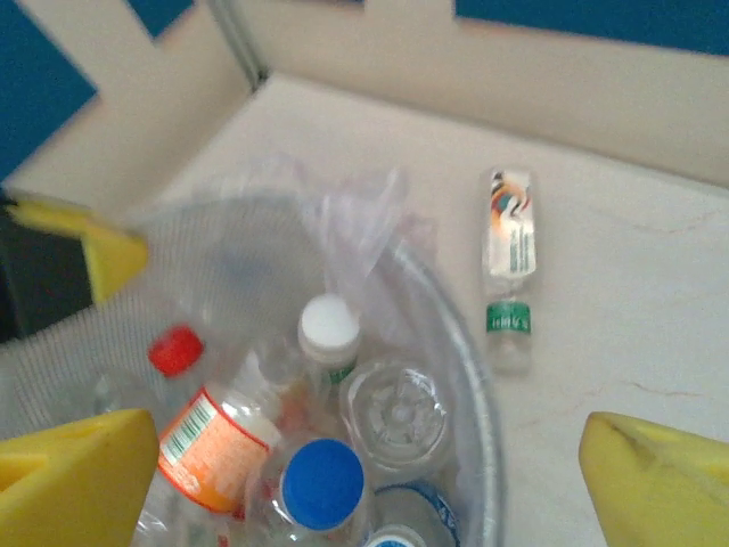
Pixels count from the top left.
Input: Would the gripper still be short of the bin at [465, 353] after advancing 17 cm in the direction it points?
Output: Nope
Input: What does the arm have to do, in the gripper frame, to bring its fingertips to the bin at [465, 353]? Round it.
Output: 4 cm to the right, then 3 cm down, then 7 cm forward.
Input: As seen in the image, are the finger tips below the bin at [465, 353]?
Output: Yep.
